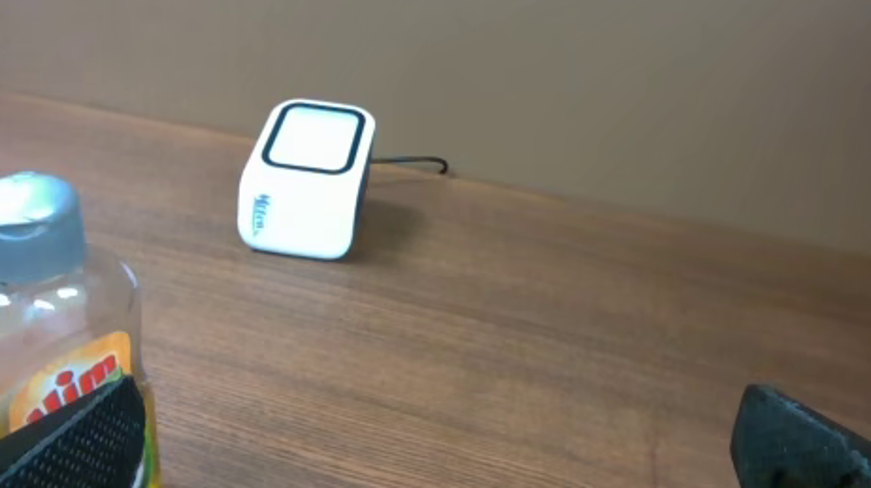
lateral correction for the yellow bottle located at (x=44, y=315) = left
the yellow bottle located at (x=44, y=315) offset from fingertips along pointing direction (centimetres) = 8.9
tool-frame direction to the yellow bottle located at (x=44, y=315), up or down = down
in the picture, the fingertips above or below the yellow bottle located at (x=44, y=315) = below
